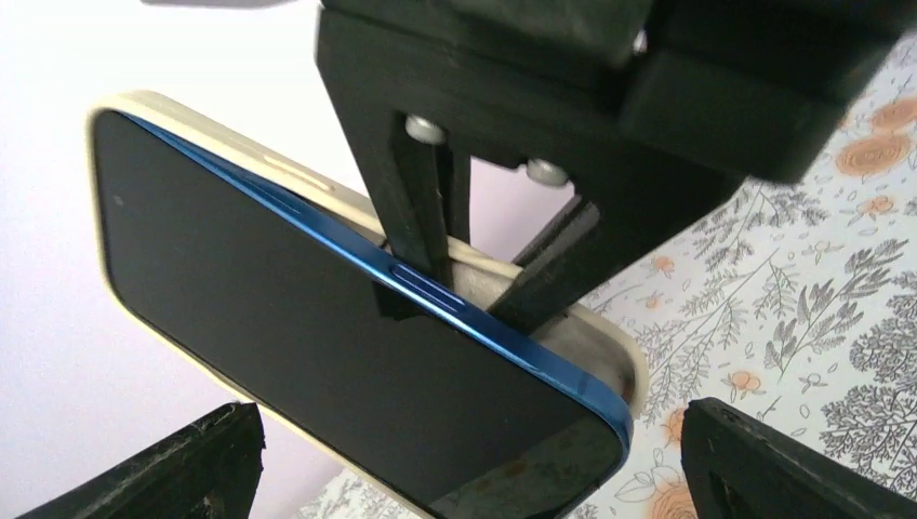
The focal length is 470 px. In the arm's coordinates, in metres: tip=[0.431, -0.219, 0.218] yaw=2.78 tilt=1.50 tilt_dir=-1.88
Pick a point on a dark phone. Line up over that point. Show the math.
Dark phone: at (466, 435)
Going straight down, the gripper lands at: (533, 481)
Gap right in the image ≈ -0.009 m
Gap up in the image ≈ 0.009 m
Image right, in the arm's axes = (cos(yaw), sin(yaw)) = (cos(2.78), sin(2.78)) = (-0.935, 0.354)
Image up, in the arm's axes = (-sin(yaw), cos(yaw)) = (-0.354, -0.935)
Move = gap right * image right + gap up * image up = -0.009 * (-0.935, 0.354) + 0.009 * (-0.354, -0.935) = (0.005, -0.012) m
New position = tip + move = (0.431, -0.219) + (0.005, -0.012) = (0.436, -0.231) m
Length of the move = sqrt(0.005^2 + (-0.012)^2) = 0.013 m
Lined up before the move (within 0.02 m)? 0.013 < 0.02, so yes
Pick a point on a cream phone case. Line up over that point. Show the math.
Cream phone case: at (581, 335)
Going straight down, the gripper lands at: (533, 481)
Gap right in the image ≈ 0.026 m
Gap up in the image ≈ 0.016 m
Image right, in the arm's axes = (cos(yaw), sin(yaw)) = (cos(2.78), sin(2.78)) = (-0.935, 0.354)
Image up, in the arm's axes = (-sin(yaw), cos(yaw)) = (-0.354, -0.935)
Move = gap right * image right + gap up * image up = 0.026 * (-0.935, 0.354) + 0.016 * (-0.354, -0.935) = (-0.030, -0.006) m
New position = tip + move = (0.431, -0.219) + (-0.030, -0.006) = (0.401, -0.225) m
Length of the move = sqrt((-0.030)^2 + (-0.006)^2) = 0.031 m
Lined up before the move (within 0.02 m)? 0.031 >= 0.02, so no
